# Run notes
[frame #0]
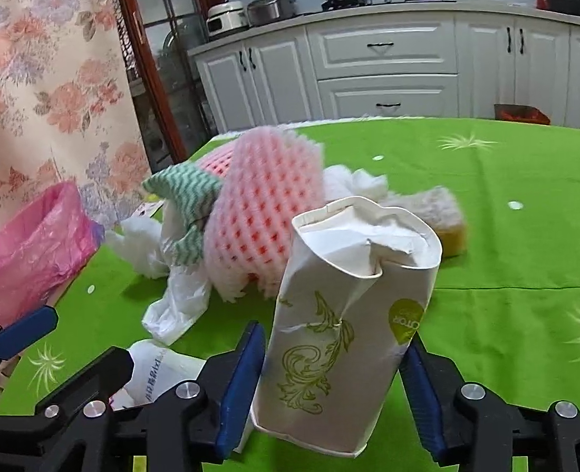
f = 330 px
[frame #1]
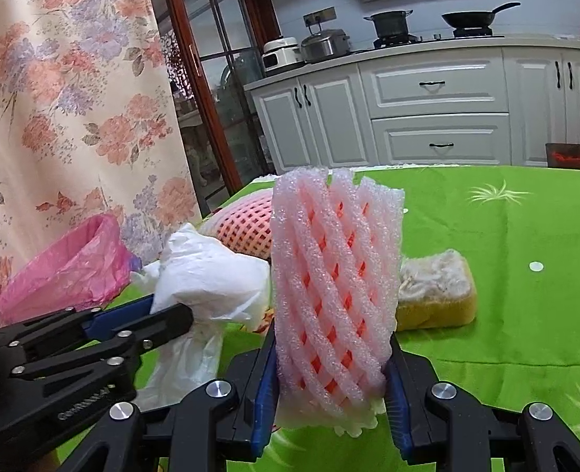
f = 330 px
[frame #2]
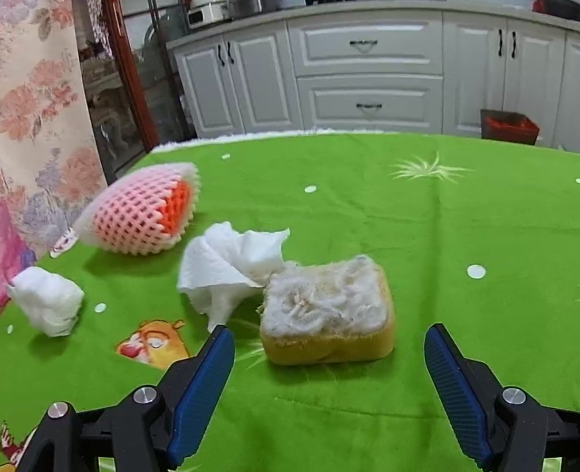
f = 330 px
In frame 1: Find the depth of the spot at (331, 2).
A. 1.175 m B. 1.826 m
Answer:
B
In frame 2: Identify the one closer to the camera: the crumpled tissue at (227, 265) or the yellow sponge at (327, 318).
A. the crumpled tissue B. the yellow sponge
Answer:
B
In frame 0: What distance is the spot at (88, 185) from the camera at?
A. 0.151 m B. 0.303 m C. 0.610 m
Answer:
C
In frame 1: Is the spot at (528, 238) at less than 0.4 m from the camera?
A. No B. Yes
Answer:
B
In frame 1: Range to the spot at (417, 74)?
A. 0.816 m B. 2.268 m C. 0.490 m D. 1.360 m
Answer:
D
